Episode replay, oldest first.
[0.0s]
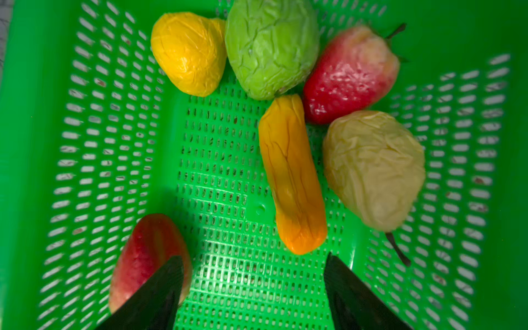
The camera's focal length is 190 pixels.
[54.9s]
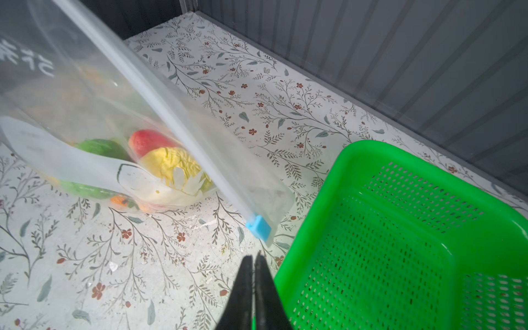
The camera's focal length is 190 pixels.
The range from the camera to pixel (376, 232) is 0.312 m.
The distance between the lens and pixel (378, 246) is 0.302 m.
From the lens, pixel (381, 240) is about 0.306 m away.
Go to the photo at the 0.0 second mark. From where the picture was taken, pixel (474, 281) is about 0.102 m away.
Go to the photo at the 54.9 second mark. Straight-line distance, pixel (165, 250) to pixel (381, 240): 0.349 m.
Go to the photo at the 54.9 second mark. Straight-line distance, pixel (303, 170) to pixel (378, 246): 0.168 m.
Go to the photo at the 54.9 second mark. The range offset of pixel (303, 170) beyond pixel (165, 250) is 0.079 m.
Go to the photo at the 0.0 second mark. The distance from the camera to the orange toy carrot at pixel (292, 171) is 0.139 m.
